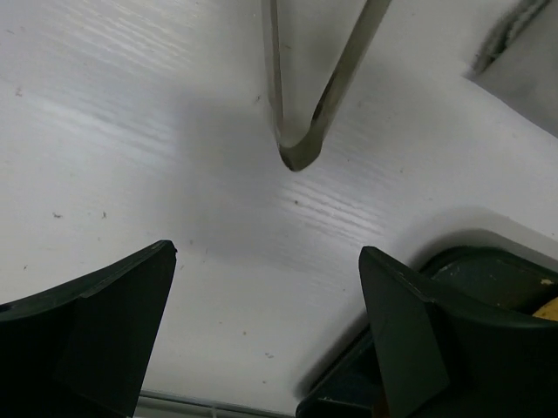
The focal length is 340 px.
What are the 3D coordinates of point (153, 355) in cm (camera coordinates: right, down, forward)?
(-10.0, 11.4, 26.9)

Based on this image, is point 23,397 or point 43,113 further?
point 43,113

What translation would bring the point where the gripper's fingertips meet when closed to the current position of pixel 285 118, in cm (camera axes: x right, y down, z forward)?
(0.9, -6.3, 2.1)

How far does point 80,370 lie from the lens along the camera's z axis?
8.3 cm

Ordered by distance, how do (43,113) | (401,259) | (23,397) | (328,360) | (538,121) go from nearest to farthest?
(23,397)
(43,113)
(538,121)
(401,259)
(328,360)

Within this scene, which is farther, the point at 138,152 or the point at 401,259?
the point at 401,259

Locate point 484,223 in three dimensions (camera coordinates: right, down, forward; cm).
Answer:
(13.3, 0.7, 22.0)

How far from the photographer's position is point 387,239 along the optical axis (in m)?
0.22

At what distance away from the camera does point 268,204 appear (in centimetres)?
19.8

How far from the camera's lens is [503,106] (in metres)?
0.17

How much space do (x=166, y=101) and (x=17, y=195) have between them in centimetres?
10.0

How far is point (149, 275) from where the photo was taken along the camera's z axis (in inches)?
4.89

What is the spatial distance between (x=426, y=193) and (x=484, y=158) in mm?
36

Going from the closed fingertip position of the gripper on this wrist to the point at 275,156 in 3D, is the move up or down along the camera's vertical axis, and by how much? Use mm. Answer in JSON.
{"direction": "up", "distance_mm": 46}

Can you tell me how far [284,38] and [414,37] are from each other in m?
0.06

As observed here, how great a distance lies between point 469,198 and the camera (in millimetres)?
207

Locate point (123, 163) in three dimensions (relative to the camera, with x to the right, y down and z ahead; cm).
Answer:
(-8.1, -2.5, 17.6)

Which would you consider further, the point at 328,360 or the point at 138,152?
the point at 328,360

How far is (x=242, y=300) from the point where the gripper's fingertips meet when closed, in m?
0.10

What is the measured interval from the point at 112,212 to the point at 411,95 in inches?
6.77

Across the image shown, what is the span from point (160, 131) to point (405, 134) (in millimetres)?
126

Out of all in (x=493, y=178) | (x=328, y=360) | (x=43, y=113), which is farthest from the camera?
(x=328, y=360)

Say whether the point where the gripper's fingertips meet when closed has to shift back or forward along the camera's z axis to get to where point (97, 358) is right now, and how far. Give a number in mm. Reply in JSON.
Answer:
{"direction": "back", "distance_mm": 59}

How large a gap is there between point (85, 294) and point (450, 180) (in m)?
0.19

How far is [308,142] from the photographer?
0.583 feet

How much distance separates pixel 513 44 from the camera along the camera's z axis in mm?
149

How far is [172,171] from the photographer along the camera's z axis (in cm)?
18.1
